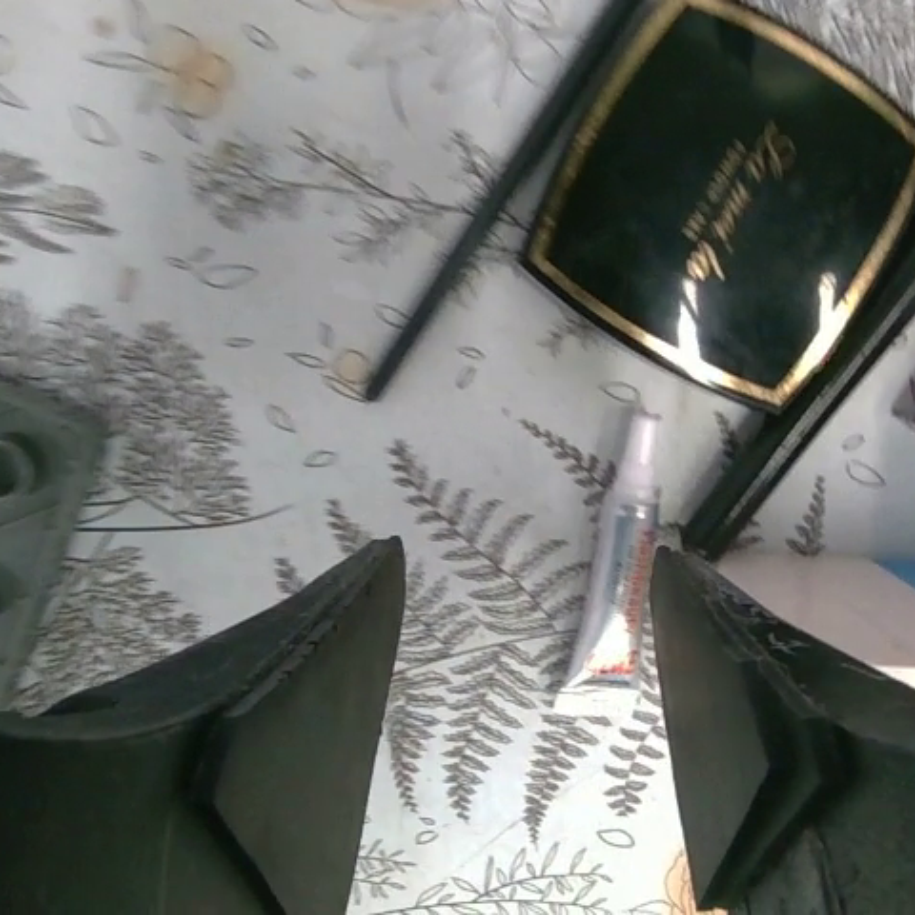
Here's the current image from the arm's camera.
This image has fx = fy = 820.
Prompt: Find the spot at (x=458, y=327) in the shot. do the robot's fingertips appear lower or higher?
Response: In the shot, the robot's fingertips appear lower than the spot at (x=458, y=327).

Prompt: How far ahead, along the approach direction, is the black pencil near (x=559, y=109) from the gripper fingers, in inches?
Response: The black pencil near (x=559, y=109): 3.2 in.

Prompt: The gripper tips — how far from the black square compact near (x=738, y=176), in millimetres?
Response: Around 85 mm to the black square compact near (x=738, y=176).

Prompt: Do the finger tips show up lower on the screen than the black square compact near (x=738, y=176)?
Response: Yes.

